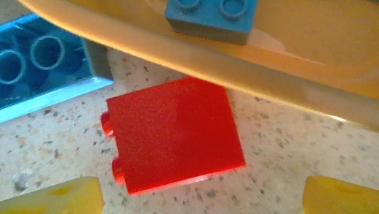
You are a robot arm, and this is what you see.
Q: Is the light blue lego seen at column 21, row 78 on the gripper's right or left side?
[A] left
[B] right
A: [A] left
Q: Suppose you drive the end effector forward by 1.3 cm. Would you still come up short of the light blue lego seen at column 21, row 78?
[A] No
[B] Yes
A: [B] Yes
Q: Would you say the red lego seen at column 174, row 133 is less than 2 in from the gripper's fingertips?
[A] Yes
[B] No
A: [A] Yes
